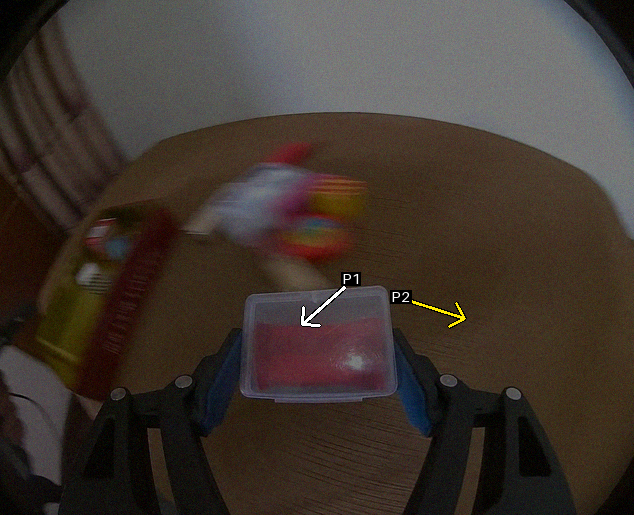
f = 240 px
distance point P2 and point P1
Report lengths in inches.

4.9

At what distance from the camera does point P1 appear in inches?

4.0

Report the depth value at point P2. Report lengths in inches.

6.0

